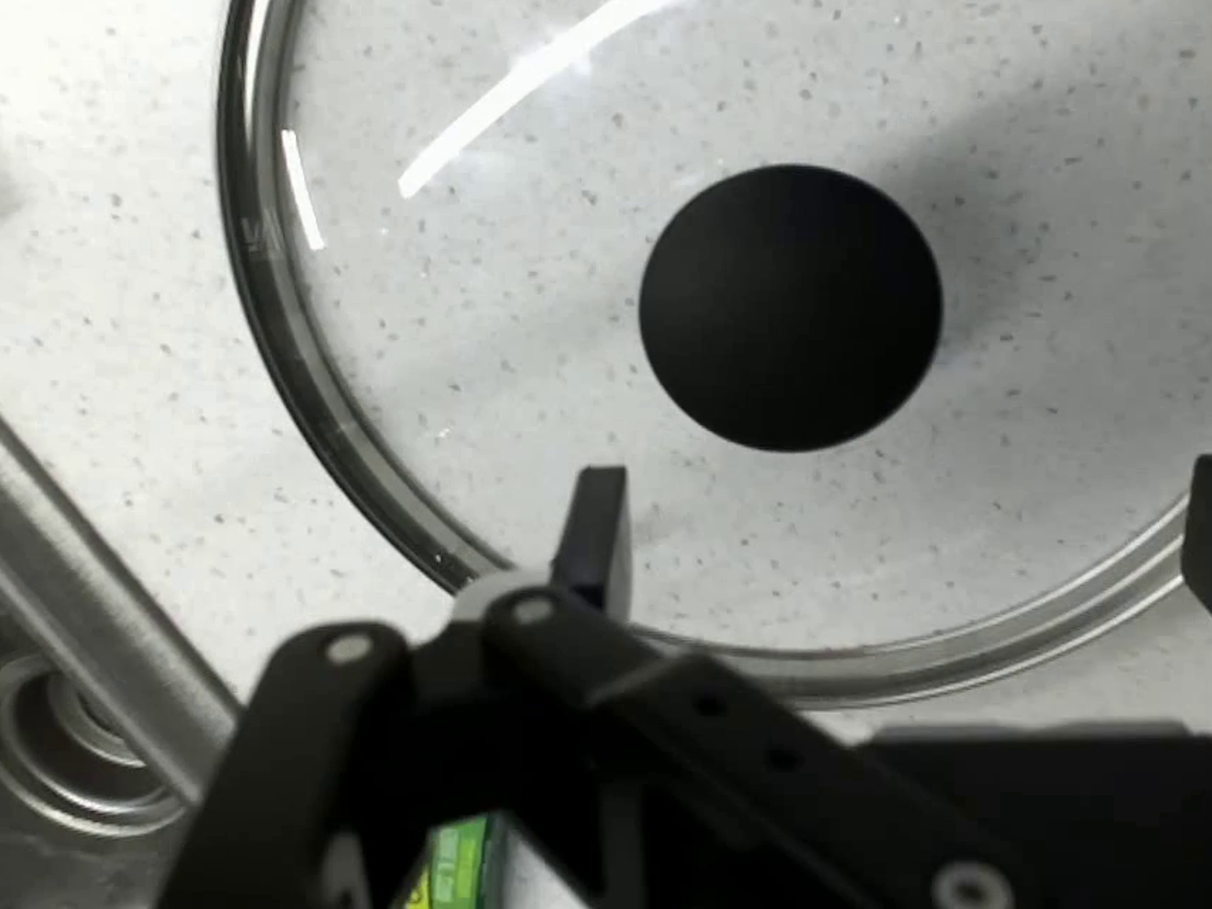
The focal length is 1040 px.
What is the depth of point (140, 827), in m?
0.553
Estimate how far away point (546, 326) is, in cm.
27.5
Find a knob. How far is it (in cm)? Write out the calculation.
Pixel: (790, 306)
Endpoints: (639, 309), (942, 309)
Size in the image = 942 - 639 = 303 px
Physical size ≈ 5.7 cm
Depth = focal length × physical size / size in the image = 1040 × 5.7 / 303 = 19.6 cm
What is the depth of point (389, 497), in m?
0.290
